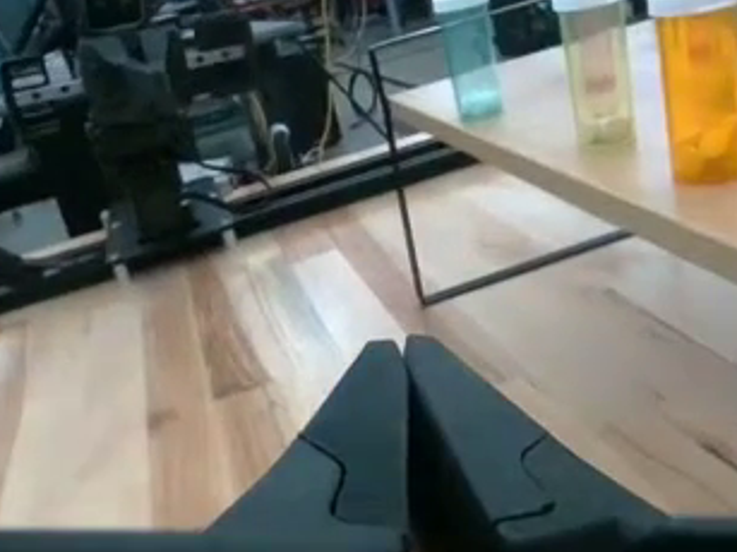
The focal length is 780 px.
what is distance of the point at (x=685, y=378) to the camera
About 40.7 centimeters.
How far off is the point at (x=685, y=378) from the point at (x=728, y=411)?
About 3.5 centimeters.
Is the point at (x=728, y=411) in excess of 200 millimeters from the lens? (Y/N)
Y.
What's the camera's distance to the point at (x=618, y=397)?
About 40.3 centimeters.
